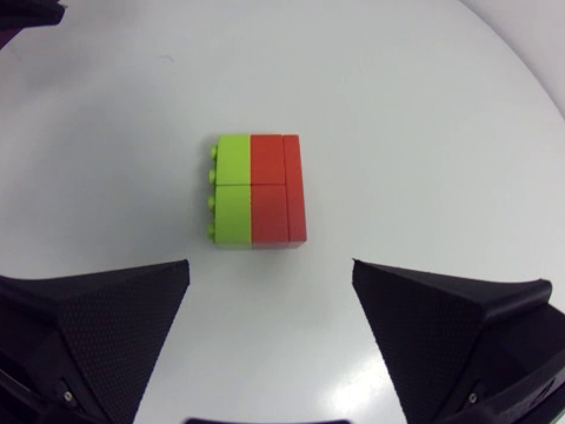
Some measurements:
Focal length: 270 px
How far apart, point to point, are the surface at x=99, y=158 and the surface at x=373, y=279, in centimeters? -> Best guess: 20.4 cm.
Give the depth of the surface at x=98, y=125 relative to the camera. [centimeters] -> The depth is 17.8 cm.
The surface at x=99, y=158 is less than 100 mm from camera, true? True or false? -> False.
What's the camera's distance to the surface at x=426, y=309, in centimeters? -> 6.1 cm, roughly.
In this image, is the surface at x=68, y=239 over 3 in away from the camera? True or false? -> True.
